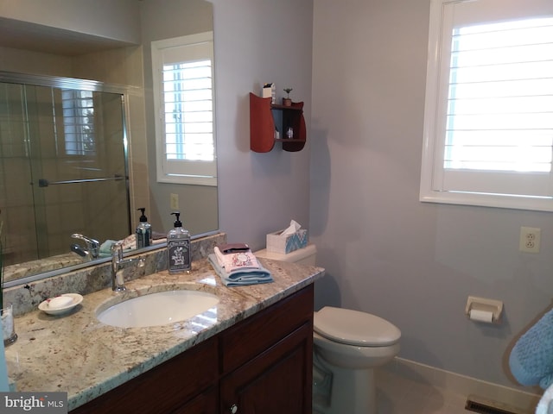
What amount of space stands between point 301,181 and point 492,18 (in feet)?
4.32

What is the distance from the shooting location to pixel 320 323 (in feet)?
6.91

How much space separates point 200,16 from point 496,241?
1.83 meters

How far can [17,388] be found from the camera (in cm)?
87

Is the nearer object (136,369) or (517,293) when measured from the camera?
(136,369)

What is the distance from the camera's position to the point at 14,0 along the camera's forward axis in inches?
47.7

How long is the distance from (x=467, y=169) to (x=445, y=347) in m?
1.02

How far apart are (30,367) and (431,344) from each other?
2137 mm

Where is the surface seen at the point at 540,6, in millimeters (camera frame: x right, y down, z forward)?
(1235, -940, 1959)

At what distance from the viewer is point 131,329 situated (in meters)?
1.16

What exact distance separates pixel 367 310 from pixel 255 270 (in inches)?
51.3

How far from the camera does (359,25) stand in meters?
2.42

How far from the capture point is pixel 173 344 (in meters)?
1.08

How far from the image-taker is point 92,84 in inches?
56.2

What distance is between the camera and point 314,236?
277 centimetres

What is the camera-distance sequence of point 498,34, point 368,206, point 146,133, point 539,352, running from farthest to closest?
1. point 368,206
2. point 498,34
3. point 146,133
4. point 539,352

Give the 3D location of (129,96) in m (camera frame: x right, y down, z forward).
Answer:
(-0.55, -0.42, 1.57)

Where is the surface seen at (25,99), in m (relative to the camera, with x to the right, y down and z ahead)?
(-0.76, -0.33, 1.27)

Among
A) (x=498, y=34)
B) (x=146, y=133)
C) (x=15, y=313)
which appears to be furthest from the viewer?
(x=498, y=34)

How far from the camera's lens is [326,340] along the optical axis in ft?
6.64

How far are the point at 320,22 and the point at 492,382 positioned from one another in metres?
2.29

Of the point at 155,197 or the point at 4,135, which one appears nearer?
the point at 4,135

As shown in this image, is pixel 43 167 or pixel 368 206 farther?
pixel 368 206
